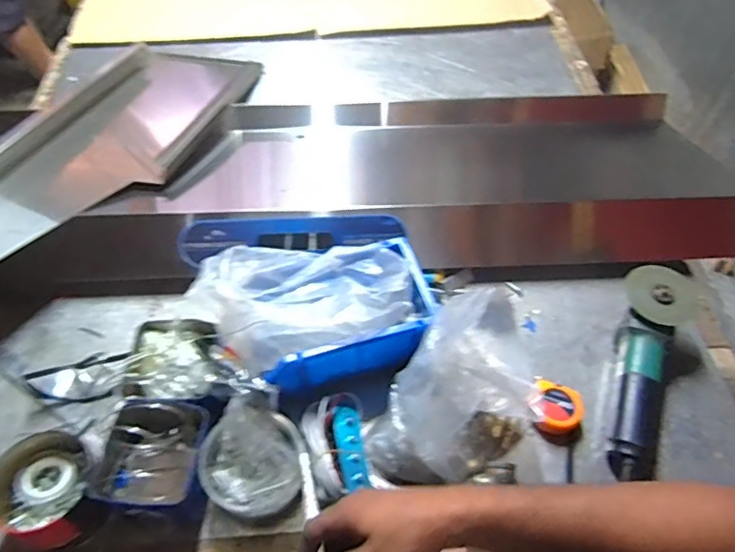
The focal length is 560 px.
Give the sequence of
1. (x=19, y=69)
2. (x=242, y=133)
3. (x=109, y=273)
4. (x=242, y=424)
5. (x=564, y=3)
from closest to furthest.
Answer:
(x=242, y=424) → (x=109, y=273) → (x=242, y=133) → (x=19, y=69) → (x=564, y=3)

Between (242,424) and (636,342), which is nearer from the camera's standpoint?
(242,424)

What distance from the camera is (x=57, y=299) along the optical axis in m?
0.864

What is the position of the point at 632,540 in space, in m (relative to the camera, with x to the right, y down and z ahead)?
(0.194, 0.193, 0.411)

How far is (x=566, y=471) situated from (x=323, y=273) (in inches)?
16.09

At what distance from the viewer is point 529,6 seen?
1473mm

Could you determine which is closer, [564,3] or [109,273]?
[109,273]

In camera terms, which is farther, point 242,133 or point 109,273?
point 242,133

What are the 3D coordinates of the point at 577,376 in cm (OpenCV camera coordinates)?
(30.7, 14.7, 82.4)

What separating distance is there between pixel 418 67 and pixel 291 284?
0.739 meters

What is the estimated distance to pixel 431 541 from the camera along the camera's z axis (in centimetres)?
42.7

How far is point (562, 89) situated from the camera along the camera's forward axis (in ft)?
4.019

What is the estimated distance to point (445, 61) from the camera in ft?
4.206

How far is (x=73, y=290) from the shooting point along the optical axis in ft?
2.848

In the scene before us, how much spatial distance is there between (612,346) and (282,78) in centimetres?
86.6

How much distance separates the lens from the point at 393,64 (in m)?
1.303

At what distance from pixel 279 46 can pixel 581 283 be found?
823mm

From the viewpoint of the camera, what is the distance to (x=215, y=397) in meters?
0.684

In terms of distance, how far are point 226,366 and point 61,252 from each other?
36.7cm

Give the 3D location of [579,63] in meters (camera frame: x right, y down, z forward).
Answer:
(0.484, -0.486, 1.285)

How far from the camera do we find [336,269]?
0.768 m

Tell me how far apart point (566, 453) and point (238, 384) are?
17.23 inches

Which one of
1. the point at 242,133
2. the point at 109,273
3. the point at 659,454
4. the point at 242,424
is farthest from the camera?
the point at 242,133
